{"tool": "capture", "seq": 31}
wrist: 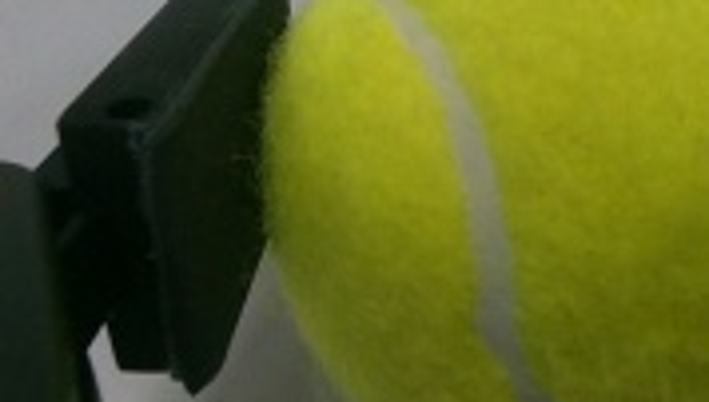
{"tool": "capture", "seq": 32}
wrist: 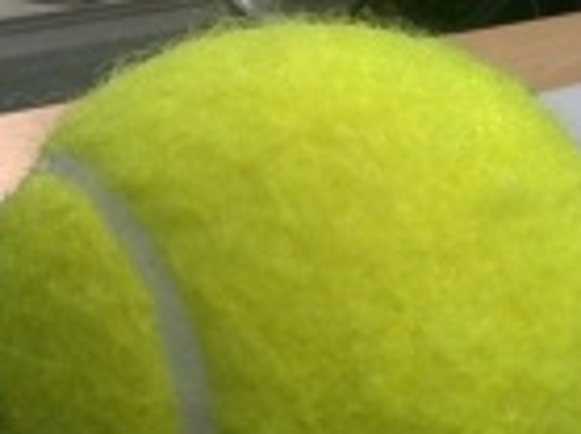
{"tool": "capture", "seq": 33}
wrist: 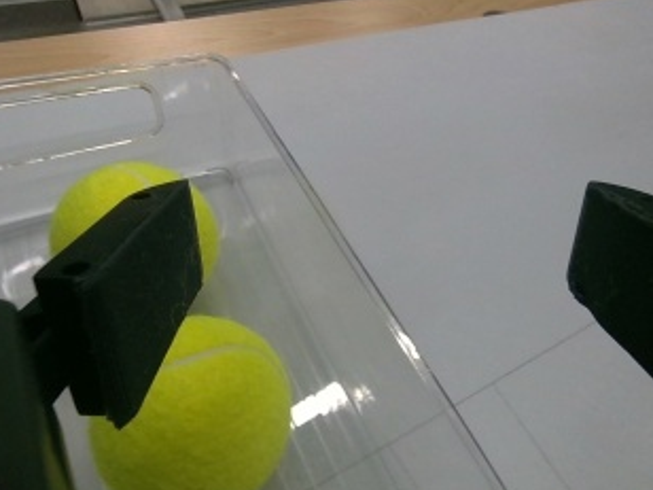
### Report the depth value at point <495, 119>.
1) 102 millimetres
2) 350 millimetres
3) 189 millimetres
2

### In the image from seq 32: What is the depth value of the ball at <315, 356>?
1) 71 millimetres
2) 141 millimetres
1

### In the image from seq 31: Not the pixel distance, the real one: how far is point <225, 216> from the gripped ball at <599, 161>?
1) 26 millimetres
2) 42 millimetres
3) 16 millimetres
2

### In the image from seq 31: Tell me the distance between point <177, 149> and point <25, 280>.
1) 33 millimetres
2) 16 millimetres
2

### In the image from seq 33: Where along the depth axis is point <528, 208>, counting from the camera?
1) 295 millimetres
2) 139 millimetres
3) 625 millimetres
1

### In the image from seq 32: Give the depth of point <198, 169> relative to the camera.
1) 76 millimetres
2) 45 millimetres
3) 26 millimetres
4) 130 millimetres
1

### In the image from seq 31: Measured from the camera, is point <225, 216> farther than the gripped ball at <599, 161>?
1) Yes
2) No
1

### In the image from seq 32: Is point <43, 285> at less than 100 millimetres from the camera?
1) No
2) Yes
2

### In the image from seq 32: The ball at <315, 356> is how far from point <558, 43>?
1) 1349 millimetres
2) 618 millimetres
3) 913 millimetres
2

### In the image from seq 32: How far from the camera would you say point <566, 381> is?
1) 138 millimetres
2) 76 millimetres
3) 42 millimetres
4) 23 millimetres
2

